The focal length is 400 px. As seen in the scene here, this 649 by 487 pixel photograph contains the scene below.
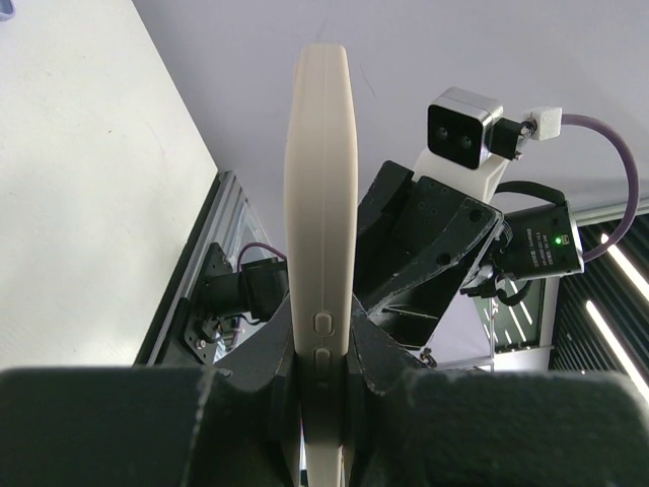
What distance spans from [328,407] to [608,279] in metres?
4.071

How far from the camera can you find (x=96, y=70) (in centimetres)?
46.0

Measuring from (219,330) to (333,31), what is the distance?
1.648ft

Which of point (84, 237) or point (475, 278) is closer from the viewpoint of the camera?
point (475, 278)

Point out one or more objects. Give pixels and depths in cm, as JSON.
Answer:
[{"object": "case", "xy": [320, 203], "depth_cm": 6.9}]

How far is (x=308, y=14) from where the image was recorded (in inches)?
24.42

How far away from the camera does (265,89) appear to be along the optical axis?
2.293ft

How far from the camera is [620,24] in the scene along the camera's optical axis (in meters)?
0.616

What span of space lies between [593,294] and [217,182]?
13.124 feet

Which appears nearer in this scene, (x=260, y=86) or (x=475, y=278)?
(x=475, y=278)

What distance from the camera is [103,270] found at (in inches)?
16.12

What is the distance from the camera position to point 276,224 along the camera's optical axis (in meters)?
0.901

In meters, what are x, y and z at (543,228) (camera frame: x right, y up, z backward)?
(0.160, 0.016, -0.292)

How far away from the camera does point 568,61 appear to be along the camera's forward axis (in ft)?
2.142

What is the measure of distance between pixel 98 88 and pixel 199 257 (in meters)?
0.255

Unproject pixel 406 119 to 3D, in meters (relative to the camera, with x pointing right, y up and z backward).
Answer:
(0.145, 0.239, -0.728)

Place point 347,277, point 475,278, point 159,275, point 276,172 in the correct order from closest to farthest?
point 347,277 < point 475,278 < point 159,275 < point 276,172

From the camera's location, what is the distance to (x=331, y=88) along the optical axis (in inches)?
3.08
